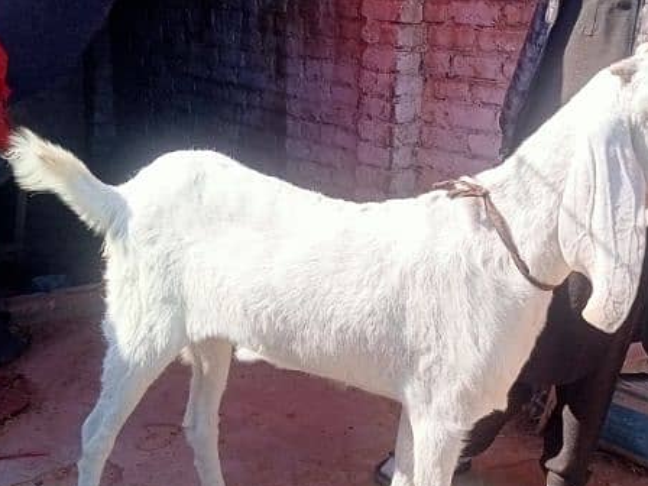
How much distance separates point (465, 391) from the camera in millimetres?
1988

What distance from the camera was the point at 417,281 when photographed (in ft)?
6.57

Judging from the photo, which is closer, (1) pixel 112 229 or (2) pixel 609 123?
(2) pixel 609 123

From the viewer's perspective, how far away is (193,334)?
7.57ft

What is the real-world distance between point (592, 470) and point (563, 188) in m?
1.86

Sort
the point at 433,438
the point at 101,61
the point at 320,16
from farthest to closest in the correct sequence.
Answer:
the point at 101,61, the point at 320,16, the point at 433,438

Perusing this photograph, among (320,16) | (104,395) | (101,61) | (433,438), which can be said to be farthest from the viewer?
(101,61)

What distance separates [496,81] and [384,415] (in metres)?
1.65

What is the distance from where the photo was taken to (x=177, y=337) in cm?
232

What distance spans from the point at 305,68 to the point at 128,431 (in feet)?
8.29

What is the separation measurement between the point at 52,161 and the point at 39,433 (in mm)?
1492

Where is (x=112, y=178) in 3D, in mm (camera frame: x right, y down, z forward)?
(-1779, -536, 7134)

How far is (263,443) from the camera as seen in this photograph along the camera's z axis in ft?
11.0

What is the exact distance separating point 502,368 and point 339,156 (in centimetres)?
289

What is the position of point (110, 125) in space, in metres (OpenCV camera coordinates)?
(-1.87, -1.03, 7.48)

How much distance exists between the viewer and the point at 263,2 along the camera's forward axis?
212 inches

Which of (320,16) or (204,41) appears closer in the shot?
(320,16)

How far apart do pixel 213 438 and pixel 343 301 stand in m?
0.86

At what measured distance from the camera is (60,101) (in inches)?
282

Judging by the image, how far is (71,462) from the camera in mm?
3162

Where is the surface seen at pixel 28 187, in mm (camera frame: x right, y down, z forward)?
(-819, -152, 2371)

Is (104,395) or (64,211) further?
(64,211)

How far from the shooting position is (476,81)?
393 cm
